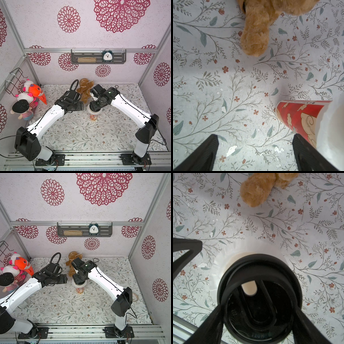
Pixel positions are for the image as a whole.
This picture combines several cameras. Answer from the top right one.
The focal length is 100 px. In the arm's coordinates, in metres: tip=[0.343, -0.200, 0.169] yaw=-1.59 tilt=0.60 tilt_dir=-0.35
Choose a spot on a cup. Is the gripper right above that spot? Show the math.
Cup: at (297, 117)
Where the gripper would land: (244, 110)
Offset right in the picture ≈ 0.082 m
Offset up in the picture ≈ 0.005 m, ignoring height (the point only appears below the landing spot because of the viewpoint)
Picture right, in the arm's axes = (cos(yaw), sin(yaw)) = (cos(-1.59), sin(-1.59)) = (-0.019, -1.000)
Picture up, in the arm's axes = (-sin(yaw), cos(yaw)) = (1.000, -0.019)
Move = offset right · picture right + offset up · picture up = 0.082 · (-0.019, -1.000) + 0.005 · (1.000, -0.019) = (0.003, -0.082) m
Target = tip + move = (0.343, -0.200) + (0.003, -0.082) = (0.346, -0.282) m
Distance to move = √(0.003² + (-0.082)²) = 0.082 m
Lined up (within 0.02 m)? 0.082 ≥ 0.02, so no
